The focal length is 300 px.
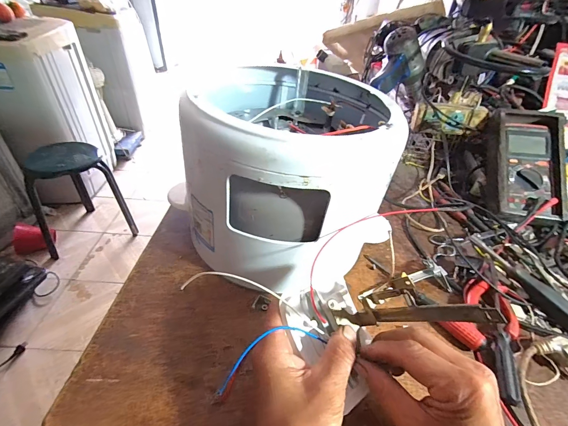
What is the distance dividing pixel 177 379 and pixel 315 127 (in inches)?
13.72

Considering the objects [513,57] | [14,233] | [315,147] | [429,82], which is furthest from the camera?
[14,233]

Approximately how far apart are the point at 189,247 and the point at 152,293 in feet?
0.253

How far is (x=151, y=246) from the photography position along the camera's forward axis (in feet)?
1.326

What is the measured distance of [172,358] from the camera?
295mm

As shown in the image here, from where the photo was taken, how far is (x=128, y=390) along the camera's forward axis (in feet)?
0.892

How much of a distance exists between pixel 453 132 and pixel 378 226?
1.023 feet

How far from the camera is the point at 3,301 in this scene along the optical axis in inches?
39.96

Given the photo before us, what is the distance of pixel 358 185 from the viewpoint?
0.984ft

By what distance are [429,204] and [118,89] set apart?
6.932 ft

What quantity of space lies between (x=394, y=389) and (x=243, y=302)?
0.605 feet

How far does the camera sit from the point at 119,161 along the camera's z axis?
1.912 m

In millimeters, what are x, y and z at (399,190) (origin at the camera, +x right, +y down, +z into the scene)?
(225, -44, 584)

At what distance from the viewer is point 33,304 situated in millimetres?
1097

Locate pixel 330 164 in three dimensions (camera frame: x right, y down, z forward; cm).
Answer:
(4.1, -4.4, 26.8)

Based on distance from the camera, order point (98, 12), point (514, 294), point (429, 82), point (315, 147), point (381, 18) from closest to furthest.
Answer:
1. point (315, 147)
2. point (514, 294)
3. point (429, 82)
4. point (381, 18)
5. point (98, 12)

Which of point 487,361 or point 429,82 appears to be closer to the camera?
point 487,361

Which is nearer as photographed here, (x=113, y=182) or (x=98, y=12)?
(x=113, y=182)

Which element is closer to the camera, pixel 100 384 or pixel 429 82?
pixel 100 384

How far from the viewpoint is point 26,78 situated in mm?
1212

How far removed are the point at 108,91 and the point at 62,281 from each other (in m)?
1.309

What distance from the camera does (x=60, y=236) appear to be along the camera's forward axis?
1380 millimetres

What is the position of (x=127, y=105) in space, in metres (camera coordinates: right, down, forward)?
(-1.058, -0.729, 2.018)
